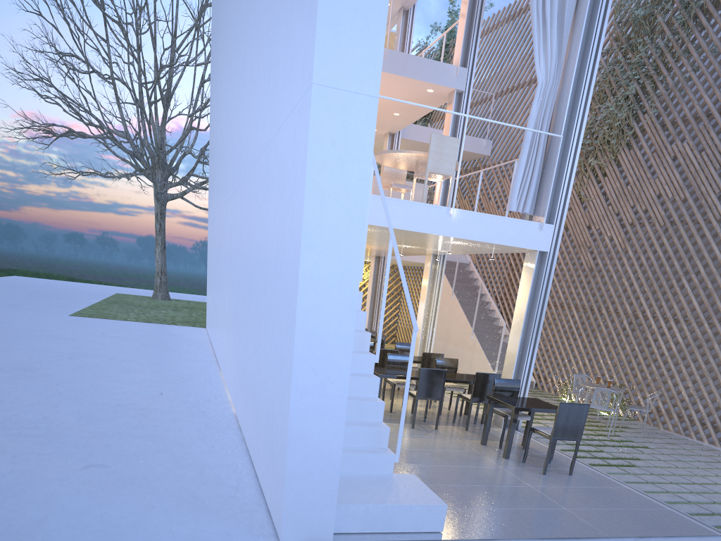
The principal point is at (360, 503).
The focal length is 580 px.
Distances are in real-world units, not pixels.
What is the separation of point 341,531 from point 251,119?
2.28 metres

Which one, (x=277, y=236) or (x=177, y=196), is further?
(x=177, y=196)

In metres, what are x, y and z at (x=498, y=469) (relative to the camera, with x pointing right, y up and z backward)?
(0.78, 0.19, -3.27)

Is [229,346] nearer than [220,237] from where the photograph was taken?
Yes

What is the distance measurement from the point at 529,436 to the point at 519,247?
1375mm

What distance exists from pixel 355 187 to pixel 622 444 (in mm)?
3276

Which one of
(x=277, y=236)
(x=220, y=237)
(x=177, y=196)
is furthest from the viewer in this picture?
(x=177, y=196)

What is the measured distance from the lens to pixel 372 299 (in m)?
7.42

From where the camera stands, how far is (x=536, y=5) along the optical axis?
3.42m

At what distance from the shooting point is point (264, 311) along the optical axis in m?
2.49

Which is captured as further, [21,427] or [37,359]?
[37,359]

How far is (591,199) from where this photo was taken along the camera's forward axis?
574 centimetres

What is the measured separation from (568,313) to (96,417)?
484cm

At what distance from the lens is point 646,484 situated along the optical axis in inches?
131

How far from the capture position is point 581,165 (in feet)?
19.1

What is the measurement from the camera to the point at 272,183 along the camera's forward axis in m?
2.27

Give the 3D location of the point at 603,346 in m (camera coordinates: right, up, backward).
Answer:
(2.37, 1.53, -5.67)

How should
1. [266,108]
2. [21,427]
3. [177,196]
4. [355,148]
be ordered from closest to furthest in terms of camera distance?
1. [355,148]
2. [266,108]
3. [21,427]
4. [177,196]

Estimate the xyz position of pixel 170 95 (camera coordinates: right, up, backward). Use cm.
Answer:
(-417, 896, -1272)

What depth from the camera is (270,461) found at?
2.30 m

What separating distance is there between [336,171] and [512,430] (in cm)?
209

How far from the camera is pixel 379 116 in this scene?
6.15 meters

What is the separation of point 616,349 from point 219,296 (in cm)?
494
